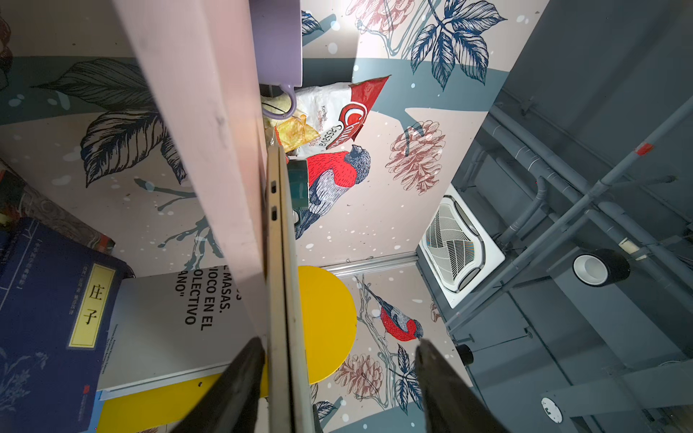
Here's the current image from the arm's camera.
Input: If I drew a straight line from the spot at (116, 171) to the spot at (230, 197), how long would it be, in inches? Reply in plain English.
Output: A string stretched from the spot at (116, 171) to the spot at (230, 197) would measure 24 inches.
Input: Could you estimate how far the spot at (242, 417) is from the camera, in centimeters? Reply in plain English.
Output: From where the picture was taken, the spot at (242, 417) is about 8 centimeters away.
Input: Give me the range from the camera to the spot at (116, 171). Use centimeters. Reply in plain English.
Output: Relative to the camera, the spot at (116, 171) sits at a depth of 50 centimeters.
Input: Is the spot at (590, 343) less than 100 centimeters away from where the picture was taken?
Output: Nope.
